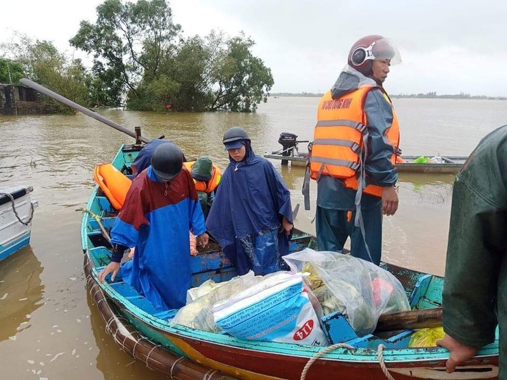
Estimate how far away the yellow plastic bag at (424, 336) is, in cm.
229.5
